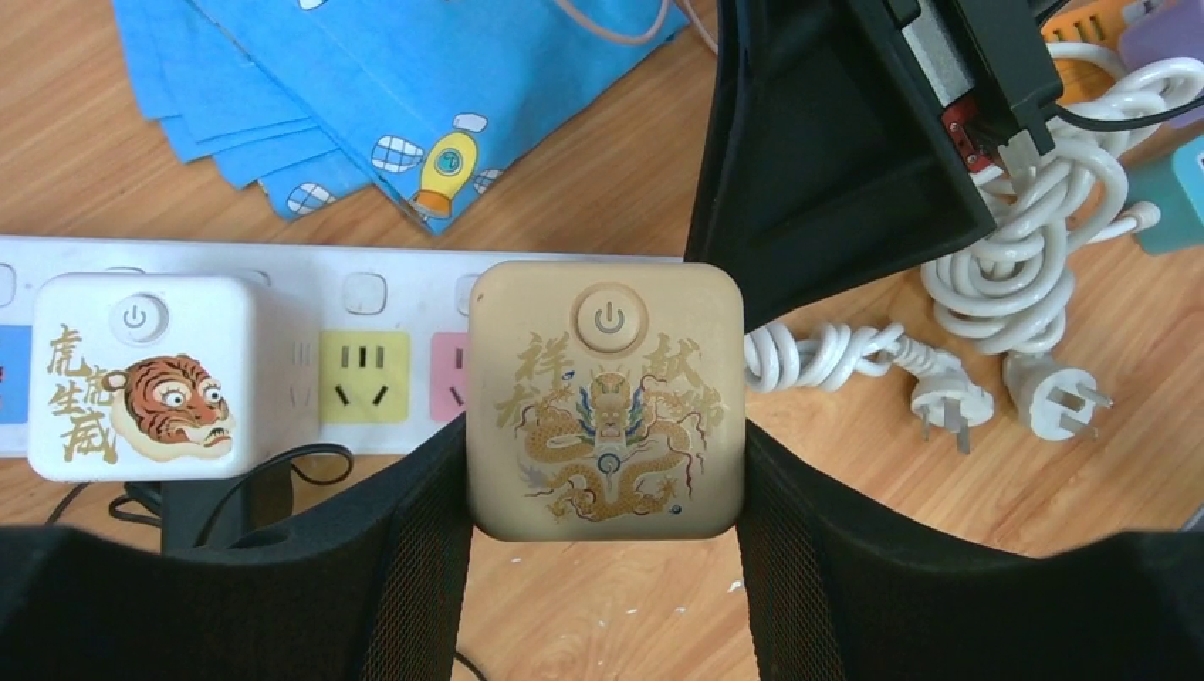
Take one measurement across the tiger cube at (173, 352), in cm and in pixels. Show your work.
Physical size ~ 5.5 cm
Opposite edges: (172, 478), (175, 276)
Apparent size = sqrt((175 - 172)**2 + (478 - 276)**2) = 202 px
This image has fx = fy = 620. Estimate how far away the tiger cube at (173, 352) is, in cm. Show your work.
Distance = focal length * physical size / apparent size = 620 * 5.5 / 202 = 16.9 cm
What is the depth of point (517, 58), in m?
0.254
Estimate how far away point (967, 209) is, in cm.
13.8
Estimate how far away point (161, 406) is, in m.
0.163
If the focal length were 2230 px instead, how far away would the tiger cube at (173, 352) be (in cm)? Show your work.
Distance = focal length * physical size / apparent size = 2230 * 5.5 / 202 = 60.7 cm
